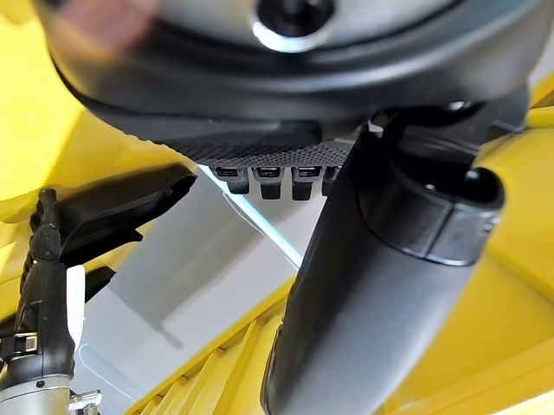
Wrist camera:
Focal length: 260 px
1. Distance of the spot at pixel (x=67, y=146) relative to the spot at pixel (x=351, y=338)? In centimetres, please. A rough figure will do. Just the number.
33
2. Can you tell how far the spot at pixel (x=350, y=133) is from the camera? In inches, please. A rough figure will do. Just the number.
3
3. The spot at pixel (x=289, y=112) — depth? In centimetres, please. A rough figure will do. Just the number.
6
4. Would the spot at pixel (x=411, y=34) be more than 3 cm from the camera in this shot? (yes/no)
Yes.
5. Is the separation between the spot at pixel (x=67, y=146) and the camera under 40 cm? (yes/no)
Yes.
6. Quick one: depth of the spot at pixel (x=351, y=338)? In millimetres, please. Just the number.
66
